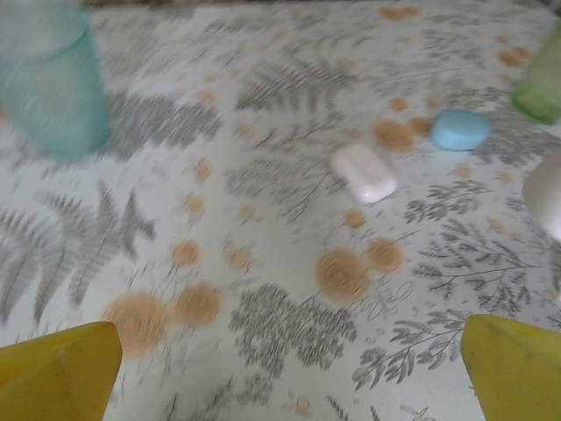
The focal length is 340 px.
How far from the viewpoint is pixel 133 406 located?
0.192 metres

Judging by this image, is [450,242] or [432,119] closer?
[450,242]

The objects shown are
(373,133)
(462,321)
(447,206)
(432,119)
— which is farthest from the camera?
(432,119)

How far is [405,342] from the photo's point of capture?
0.776 ft

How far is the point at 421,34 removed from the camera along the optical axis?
0.486m

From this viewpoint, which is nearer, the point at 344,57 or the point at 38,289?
the point at 38,289

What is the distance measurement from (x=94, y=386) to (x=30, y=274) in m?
0.184

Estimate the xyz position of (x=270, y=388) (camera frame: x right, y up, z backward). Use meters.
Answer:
(-0.008, -0.109, -0.208)

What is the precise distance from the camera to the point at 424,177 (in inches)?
12.91

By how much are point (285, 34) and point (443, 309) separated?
1.197ft

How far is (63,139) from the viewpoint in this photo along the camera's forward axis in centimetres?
25.3

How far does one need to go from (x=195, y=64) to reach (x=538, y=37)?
1.782ft

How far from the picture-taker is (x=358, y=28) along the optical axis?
0.467 m

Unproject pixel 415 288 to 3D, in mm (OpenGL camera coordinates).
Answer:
(102, -59, -261)

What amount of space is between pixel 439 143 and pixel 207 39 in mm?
288

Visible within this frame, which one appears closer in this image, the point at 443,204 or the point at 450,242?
the point at 450,242

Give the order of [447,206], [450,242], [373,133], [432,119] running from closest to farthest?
1. [450,242]
2. [447,206]
3. [373,133]
4. [432,119]

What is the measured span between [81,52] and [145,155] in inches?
3.75

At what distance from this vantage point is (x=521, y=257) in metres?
0.293

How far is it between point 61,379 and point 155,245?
0.601ft

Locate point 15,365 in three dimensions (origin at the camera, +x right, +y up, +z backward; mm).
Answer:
(-51, -29, -64)

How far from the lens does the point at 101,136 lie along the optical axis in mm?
279

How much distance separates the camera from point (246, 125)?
0.330m
